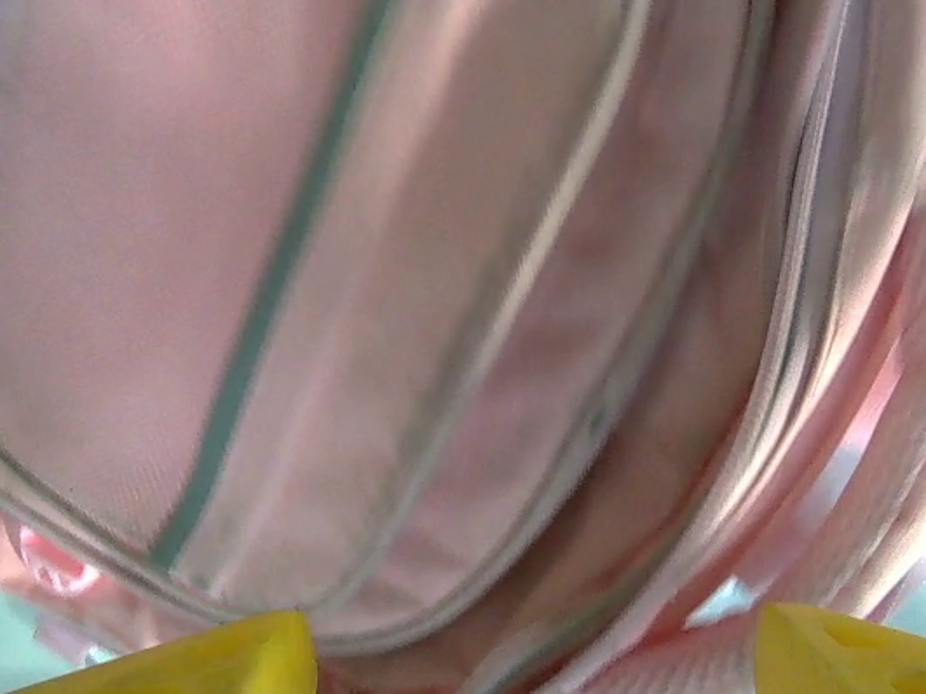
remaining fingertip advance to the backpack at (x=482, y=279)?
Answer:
~0.074 m.
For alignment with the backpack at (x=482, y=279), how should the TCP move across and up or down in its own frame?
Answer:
Left: 0.009 m / up: 0.028 m.
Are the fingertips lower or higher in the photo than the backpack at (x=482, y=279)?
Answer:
Lower.
